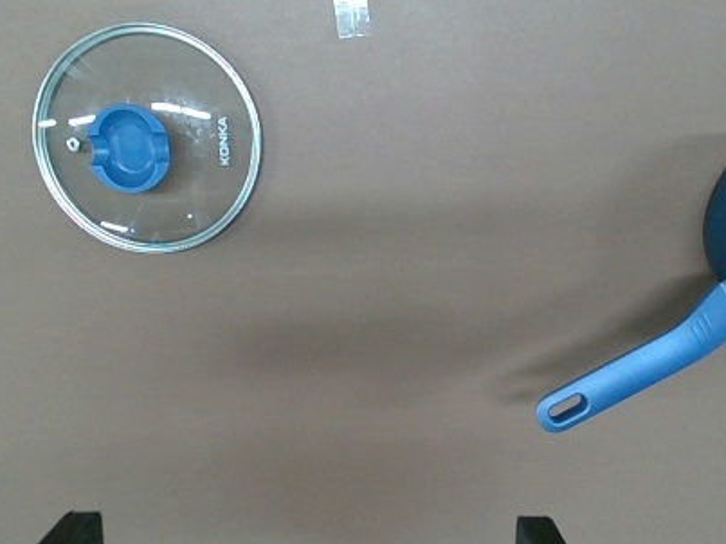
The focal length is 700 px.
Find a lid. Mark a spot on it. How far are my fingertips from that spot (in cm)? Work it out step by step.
Where the fingertips would meet: at (313, 529), depth ≈ 16.4 cm
Lid: at (148, 139), depth ≈ 48.3 cm
Ahead = object depth - fingertip depth = 48.3 - 16.4 = 31.9 cm
Right of the fingertips ≈ -13.4 cm
Down from the fingertips ≈ -14.9 cm
Total distance = sqrt(ahead^2 + right^2 + down^2) = sqrt(31.9^2 + (-13.4)^2 + (-14.9)^2) = 37.7 cm
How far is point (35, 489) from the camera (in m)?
0.60
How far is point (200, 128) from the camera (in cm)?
52.6
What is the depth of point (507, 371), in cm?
57.6
